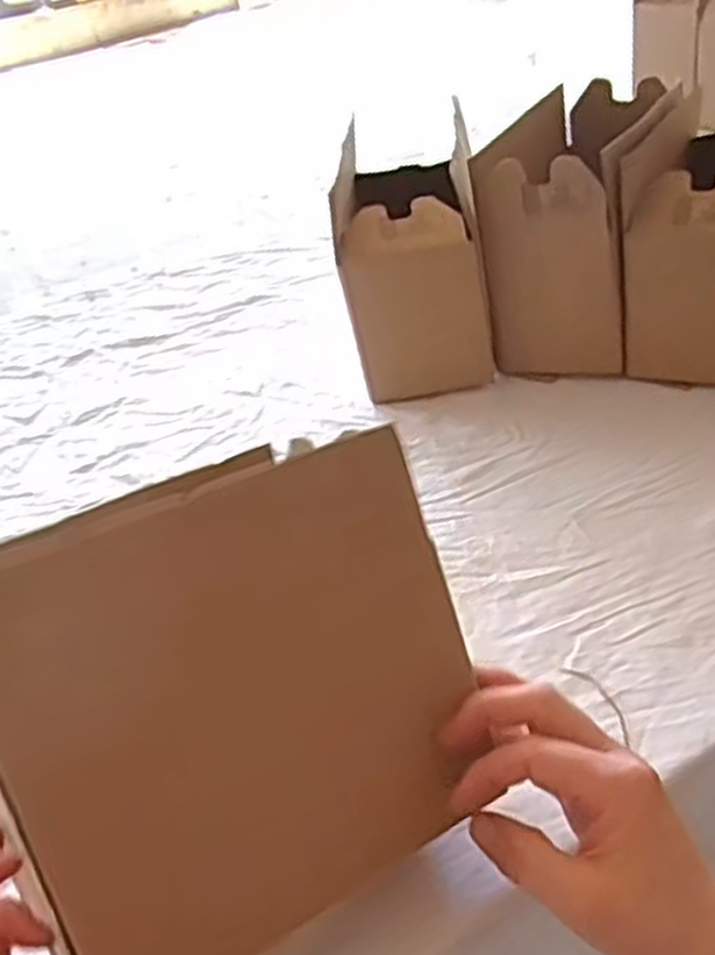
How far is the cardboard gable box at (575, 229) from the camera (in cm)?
79.7
